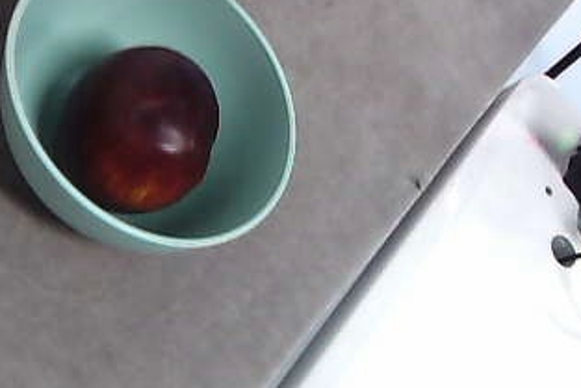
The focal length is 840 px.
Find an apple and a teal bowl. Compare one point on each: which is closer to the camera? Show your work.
Apple: at (140, 129), depth ~ 30.8 cm
Teal bowl: at (103, 2), depth ~ 34.4 cm
Comparison: 30.8 < 34.4
Closer to the camera: apple
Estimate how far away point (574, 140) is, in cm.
53.7
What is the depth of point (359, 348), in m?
0.402
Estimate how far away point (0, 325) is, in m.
0.317
